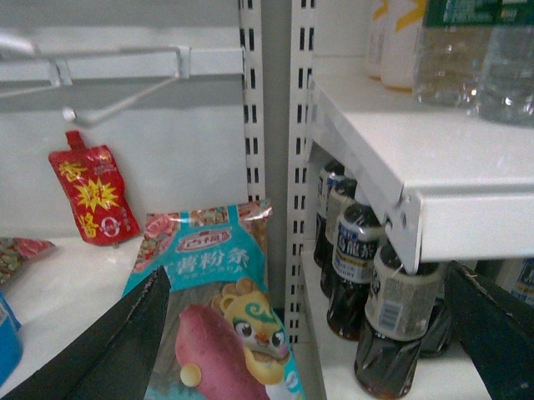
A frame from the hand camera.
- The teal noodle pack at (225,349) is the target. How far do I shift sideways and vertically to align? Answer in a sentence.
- The move is 2.1 inches to the left and 8.0 inches down.
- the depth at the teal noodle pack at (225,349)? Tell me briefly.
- Estimated at 12.3 inches.
